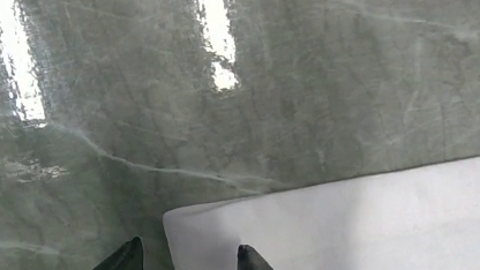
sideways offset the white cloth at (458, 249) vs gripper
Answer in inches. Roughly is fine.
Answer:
Right: 4 in.
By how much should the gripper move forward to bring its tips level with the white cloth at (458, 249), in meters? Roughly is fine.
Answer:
0.02 m.
